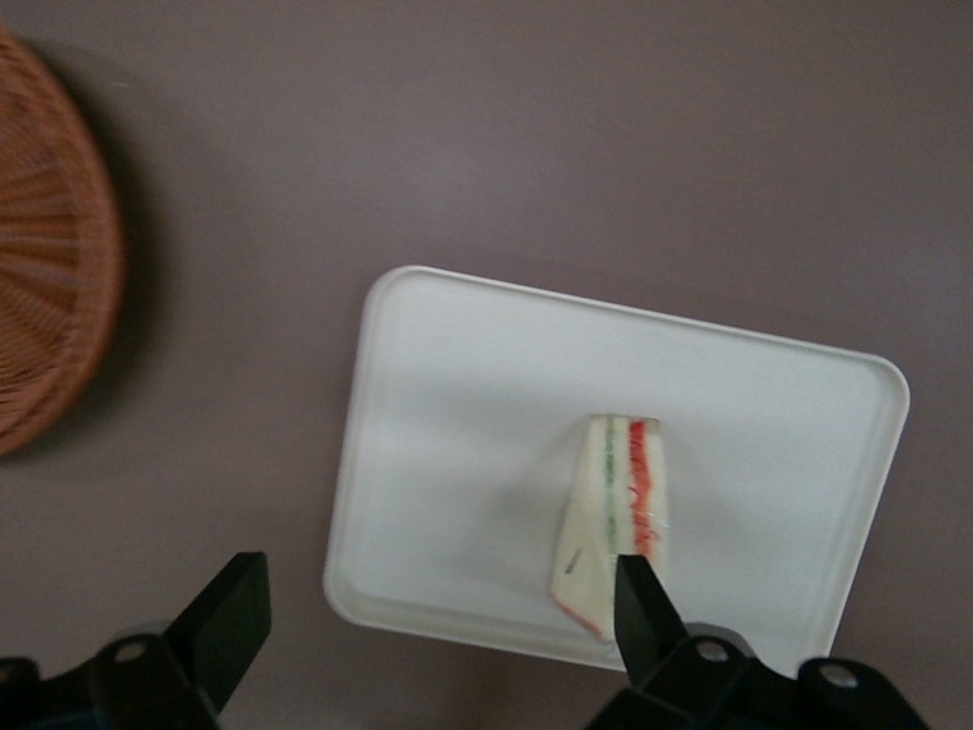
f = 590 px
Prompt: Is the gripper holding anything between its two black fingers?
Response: No, there is nothing held between the gripper's fingers.

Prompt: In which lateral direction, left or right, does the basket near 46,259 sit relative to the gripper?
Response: Left.

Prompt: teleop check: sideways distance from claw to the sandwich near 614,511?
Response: Right 93 mm.

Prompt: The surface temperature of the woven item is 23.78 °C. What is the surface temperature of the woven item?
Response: 23.78 °C

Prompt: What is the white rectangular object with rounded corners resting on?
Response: It is resting on a plain grayish-brown surface.

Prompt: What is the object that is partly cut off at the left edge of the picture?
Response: It is a round, reddish-brown woven basket.

